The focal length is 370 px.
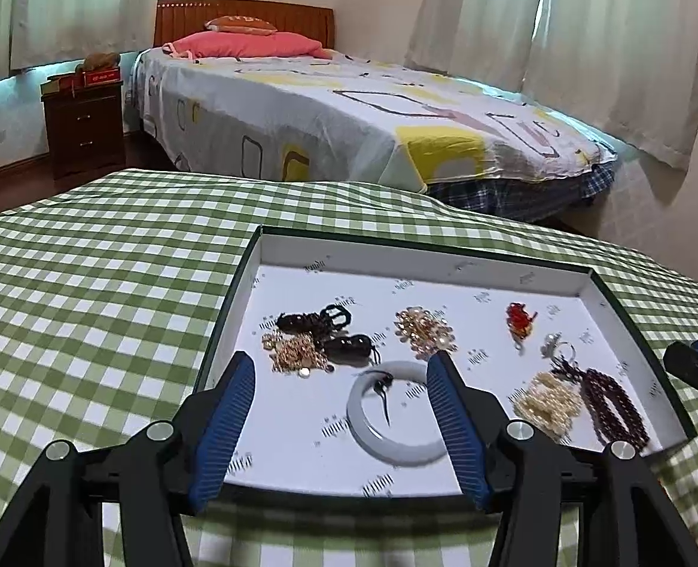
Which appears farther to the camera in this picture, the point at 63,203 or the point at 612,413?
the point at 63,203

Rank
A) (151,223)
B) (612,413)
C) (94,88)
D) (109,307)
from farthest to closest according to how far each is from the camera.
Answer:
(94,88), (151,223), (109,307), (612,413)

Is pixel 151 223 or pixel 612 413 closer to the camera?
pixel 612 413

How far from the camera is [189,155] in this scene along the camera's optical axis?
1.112 metres

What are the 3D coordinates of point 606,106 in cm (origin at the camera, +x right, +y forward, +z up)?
(112.6, 117.6, 75.0)

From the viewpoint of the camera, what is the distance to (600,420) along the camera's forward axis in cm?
20.3

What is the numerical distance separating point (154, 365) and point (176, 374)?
17 mm

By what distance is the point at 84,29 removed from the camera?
128.3 centimetres

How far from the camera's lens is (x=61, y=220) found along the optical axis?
319 mm

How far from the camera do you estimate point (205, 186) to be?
15.80 inches

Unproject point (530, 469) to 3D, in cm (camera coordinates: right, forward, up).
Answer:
(3.8, 6.3, -3.9)

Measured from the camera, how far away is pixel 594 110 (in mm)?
1225

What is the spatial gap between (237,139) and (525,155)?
681 millimetres

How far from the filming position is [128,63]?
5.199 ft

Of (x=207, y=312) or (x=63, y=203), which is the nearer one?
(x=207, y=312)

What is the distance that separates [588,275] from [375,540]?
32.0cm

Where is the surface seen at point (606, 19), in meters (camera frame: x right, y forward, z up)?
(1.144, 0.992, 1.135)

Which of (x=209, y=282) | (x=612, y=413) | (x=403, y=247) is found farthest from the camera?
(x=403, y=247)

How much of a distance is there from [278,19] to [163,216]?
97.97 inches

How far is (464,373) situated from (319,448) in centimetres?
11.3

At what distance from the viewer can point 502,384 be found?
0.773 feet

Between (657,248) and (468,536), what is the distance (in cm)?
177.9

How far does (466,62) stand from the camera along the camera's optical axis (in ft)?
5.336
